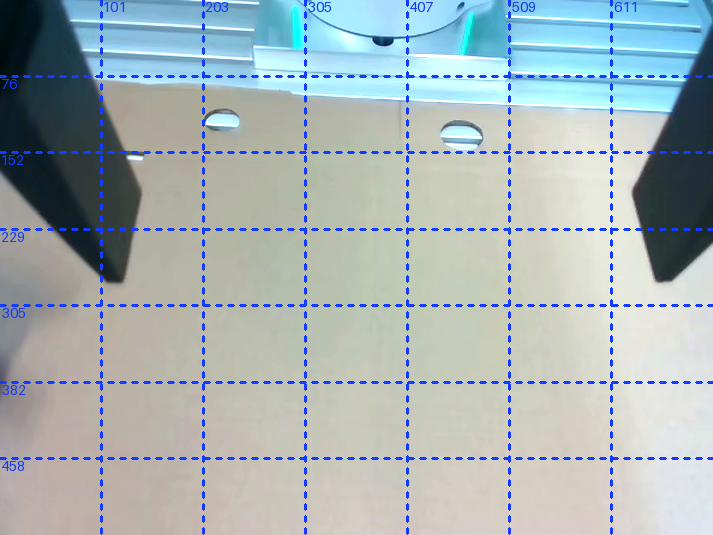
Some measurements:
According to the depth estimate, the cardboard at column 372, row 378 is 39.2 cm from the camera.
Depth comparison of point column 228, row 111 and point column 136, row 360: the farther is point column 228, row 111.
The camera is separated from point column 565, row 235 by 46.6 cm.
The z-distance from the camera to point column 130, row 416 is 37.2 cm.
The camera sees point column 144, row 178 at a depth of 48.0 cm.
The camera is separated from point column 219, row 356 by 39.7 cm.
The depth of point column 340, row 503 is 34.7 cm.
